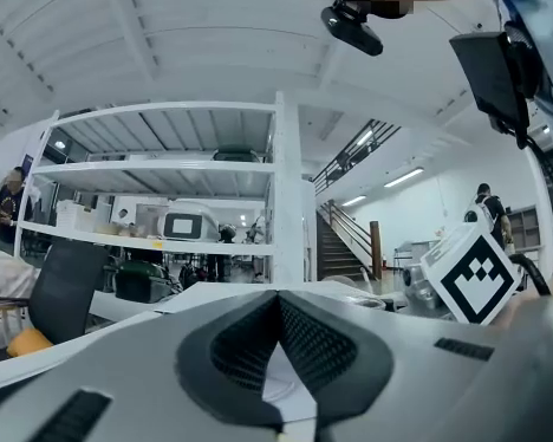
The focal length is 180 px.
(1) Give me the depth of the spot at pixel (365, 170). In meters, please. Number only.
Solution: 4.12
(2) Is the distance from the camera to the spot at pixel (372, 271) smaller than the distance from the camera to the spot at pixel (403, 90)? Reply YES or NO.
Solution: NO.
(3) From the camera, how far is the spot at pixel (386, 128)? In meters, please. Number only.
Solution: 3.18
(4) how far away is the spot at pixel (132, 278) from the camera in this shot
In meters, please. Number only.
Solution: 0.89
(5) Which is the more faraway one, the spot at pixel (266, 65) or the spot at pixel (402, 130)?
Solution: spot at pixel (402, 130)
(6) Kindly provide the distance between the spot at pixel (386, 128) and the spot at pixel (365, 170). In meters, please. Number only.
Solution: 1.19
